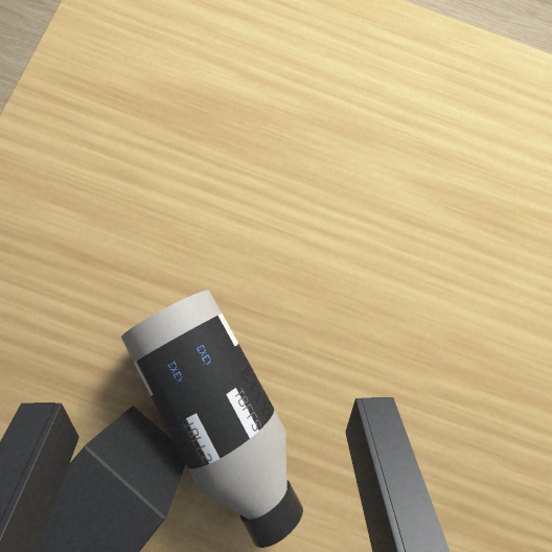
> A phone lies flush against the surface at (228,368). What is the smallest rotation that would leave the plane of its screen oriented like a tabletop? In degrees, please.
40
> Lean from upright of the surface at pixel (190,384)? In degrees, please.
87
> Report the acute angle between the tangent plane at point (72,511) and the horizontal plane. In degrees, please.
0
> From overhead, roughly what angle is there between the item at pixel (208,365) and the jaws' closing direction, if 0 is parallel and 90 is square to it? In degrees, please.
61
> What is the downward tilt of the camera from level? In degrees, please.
81
